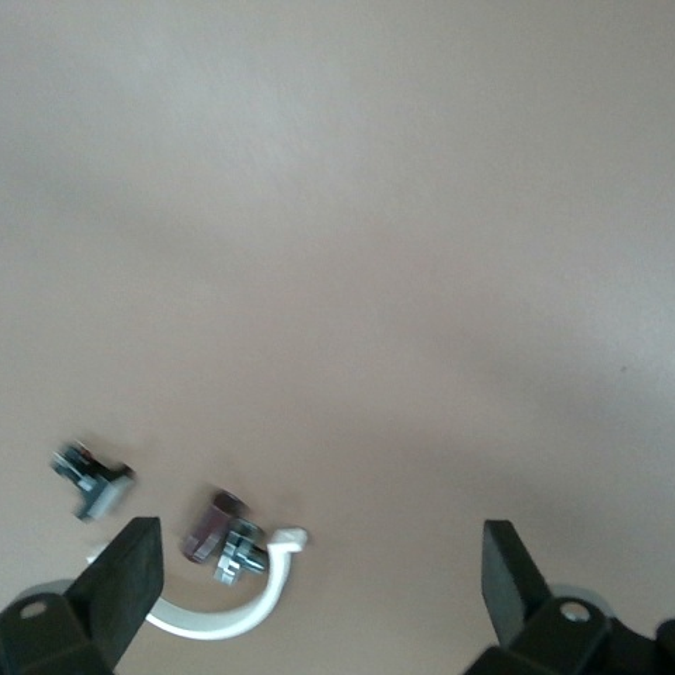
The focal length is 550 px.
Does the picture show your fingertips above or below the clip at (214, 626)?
Above

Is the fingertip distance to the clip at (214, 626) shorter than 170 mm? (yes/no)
No

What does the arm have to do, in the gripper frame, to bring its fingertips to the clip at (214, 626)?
122 mm to the left; 231 mm down; 321 mm forward

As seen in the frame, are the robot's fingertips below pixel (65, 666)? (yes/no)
No

